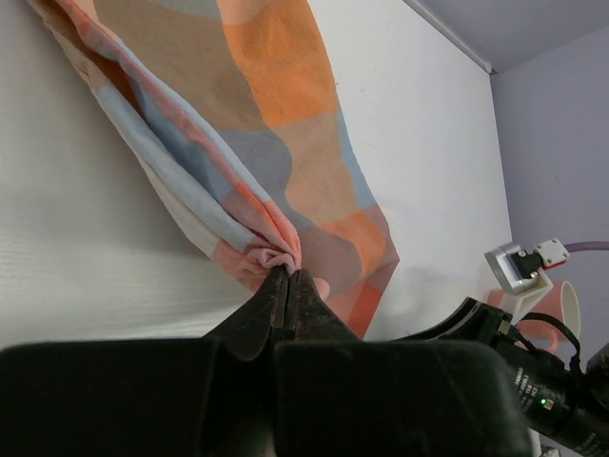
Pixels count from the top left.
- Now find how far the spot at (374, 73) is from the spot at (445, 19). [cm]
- 29 cm
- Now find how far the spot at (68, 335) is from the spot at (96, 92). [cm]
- 13 cm
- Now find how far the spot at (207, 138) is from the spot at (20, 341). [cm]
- 14 cm
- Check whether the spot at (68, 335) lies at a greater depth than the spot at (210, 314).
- No
